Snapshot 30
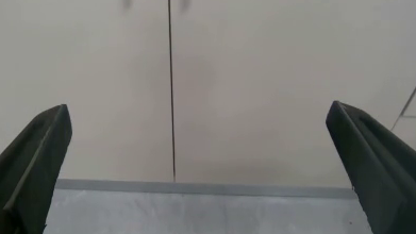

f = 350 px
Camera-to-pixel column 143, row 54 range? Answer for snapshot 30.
54.5cm

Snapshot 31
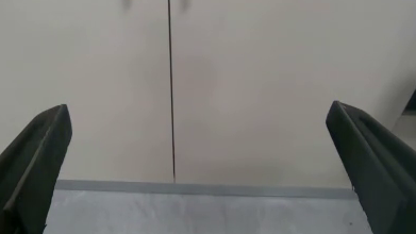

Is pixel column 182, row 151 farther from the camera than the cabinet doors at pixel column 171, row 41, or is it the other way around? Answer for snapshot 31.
pixel column 182, row 151

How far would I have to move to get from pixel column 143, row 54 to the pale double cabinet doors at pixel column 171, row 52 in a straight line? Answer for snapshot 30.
4.6cm

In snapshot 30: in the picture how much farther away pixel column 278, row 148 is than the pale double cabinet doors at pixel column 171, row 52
15.6cm

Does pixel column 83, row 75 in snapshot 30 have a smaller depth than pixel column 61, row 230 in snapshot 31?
yes

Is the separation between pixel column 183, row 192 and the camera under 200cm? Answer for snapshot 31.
yes

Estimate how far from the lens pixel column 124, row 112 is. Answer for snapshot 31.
62.4cm

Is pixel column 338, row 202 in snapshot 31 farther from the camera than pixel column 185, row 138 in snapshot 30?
yes

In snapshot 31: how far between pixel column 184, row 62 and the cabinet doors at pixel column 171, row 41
4.0cm

